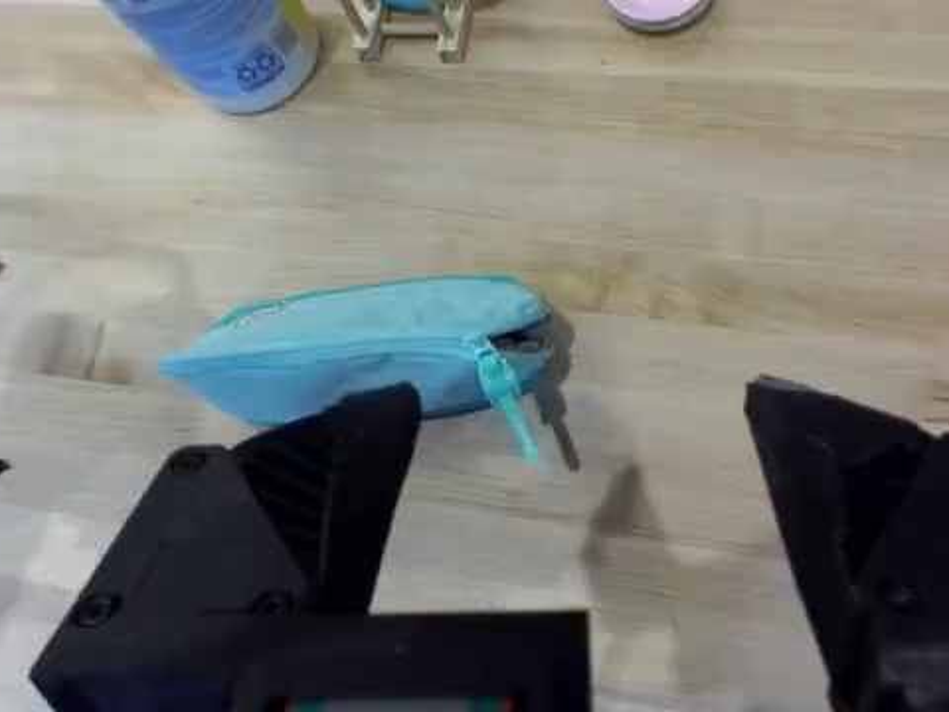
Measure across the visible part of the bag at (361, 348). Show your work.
True size ≈ 20.3 cm
Edges: (206, 331), (544, 370)
Apparent size = sqrt((544 - 206)^2 + (370 - 331)^2) = 340 px
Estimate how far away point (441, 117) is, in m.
0.536
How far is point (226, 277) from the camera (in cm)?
52.4
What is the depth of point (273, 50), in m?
0.523
